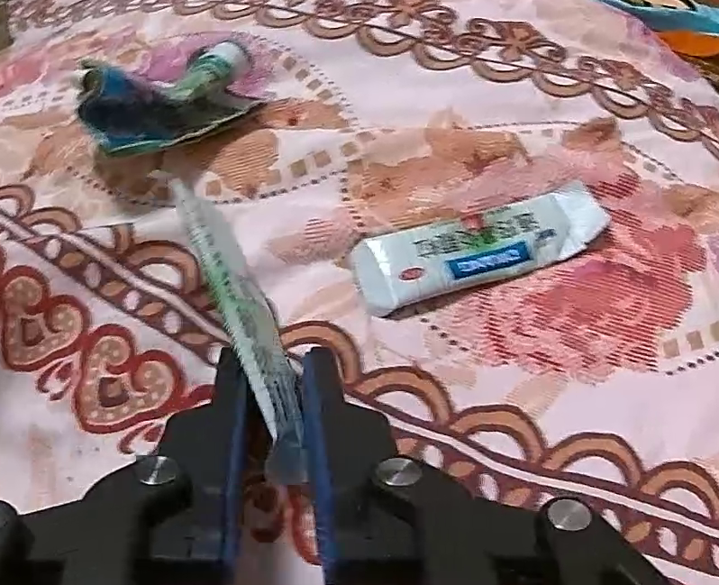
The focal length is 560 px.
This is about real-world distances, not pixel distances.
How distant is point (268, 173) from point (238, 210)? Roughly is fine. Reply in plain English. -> The real-world distance between point (238, 210) and point (268, 173) is approximately 2 centimeters.
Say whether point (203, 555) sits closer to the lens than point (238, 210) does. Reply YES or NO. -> YES
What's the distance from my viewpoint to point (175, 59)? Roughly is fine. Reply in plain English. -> Seen from the camera, point (175, 59) lies at a depth of 21 centimeters.
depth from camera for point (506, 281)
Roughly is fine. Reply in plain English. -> The distance from the camera to point (506, 281) is 15 centimeters.
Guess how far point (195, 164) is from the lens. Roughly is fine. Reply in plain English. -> Point (195, 164) sits 17 centimeters from the camera.
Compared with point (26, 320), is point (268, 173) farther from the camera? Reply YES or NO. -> YES
